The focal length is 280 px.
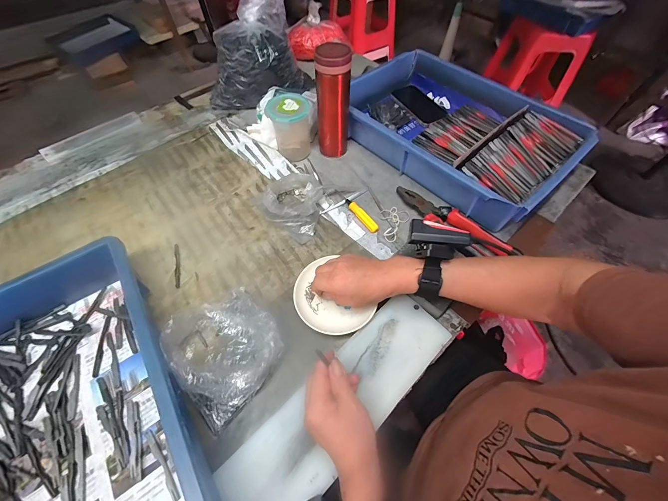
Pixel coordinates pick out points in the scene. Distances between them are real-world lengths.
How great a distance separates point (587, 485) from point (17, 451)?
0.534 m

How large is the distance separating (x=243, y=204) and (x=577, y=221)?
61.39 inches

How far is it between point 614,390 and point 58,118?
114.28 inches

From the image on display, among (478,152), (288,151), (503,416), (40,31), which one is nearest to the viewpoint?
(503,416)

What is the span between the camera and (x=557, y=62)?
1575mm

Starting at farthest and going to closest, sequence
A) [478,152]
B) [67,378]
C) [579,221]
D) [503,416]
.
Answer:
1. [579,221]
2. [478,152]
3. [67,378]
4. [503,416]

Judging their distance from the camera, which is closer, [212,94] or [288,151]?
[288,151]

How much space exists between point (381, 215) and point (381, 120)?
245mm

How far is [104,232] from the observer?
1.614ft

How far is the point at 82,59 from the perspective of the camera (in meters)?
1.654

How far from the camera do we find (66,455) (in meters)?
0.313

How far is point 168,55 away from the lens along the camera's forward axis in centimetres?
192.2

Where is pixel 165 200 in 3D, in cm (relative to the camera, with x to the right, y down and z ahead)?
(-31.5, -9.3, 52.8)

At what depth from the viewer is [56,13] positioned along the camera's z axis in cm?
179.0

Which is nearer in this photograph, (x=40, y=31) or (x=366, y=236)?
(x=366, y=236)

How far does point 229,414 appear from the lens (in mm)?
338

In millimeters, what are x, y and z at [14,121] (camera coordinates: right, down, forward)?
(-2051, -832, 1819)

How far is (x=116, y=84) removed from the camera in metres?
1.852

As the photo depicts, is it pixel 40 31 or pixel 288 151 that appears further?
pixel 40 31

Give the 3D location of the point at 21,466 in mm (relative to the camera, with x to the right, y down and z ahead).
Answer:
(-339, 235, 307)

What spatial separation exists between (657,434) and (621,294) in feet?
0.371

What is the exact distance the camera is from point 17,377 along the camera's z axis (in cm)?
35.4

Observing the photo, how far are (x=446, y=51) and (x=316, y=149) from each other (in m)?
2.169
